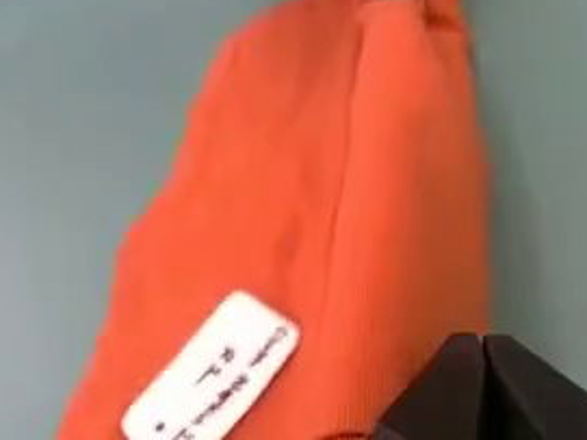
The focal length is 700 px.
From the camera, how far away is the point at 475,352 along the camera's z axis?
95 mm

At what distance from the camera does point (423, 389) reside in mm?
82

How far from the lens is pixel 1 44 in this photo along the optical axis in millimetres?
515

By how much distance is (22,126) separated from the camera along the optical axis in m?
0.41

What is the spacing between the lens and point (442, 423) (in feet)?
0.24

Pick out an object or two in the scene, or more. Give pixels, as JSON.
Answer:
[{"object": "towel", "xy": [302, 220]}]
